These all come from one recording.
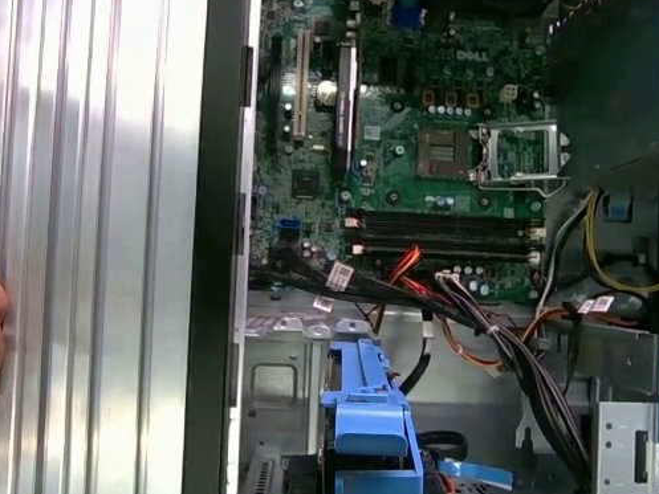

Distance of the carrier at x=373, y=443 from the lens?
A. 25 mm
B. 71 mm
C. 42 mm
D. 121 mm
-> D
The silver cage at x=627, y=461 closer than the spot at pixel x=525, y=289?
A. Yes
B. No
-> A
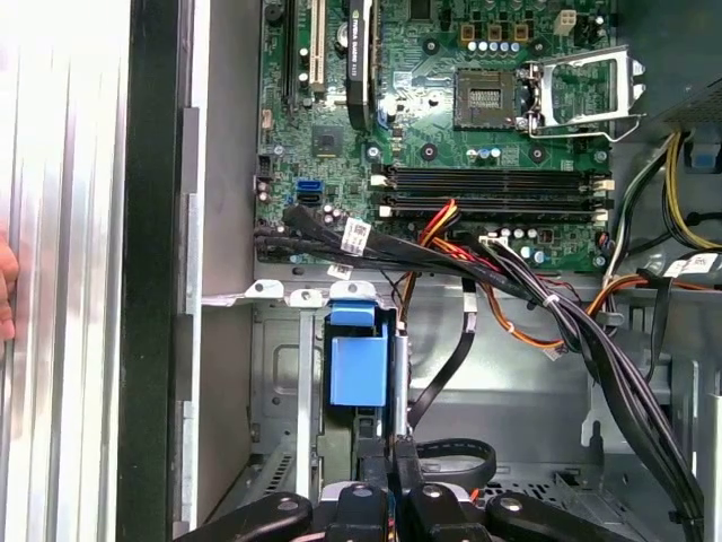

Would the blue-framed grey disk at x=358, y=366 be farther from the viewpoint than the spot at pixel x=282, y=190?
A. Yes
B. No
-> B
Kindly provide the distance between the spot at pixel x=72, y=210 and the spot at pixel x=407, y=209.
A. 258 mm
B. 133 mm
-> A
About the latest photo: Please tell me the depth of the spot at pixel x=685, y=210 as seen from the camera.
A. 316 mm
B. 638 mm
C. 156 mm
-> A
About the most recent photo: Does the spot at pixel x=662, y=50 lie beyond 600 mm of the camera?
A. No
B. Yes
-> A
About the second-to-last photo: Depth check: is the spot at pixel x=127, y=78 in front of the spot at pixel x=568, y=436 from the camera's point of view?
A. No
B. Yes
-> A
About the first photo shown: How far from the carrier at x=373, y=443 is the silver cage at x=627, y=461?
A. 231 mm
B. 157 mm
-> A
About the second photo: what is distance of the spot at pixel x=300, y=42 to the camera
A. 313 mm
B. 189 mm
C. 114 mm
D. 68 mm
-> A
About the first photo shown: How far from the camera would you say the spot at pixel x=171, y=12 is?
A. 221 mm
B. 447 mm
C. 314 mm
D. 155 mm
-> B
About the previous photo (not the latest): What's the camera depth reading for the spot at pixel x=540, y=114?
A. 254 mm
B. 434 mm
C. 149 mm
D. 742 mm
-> B
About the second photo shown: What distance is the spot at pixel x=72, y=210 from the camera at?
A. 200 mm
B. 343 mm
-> B
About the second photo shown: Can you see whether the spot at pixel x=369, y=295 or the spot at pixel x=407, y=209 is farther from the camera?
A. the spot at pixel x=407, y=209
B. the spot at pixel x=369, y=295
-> A
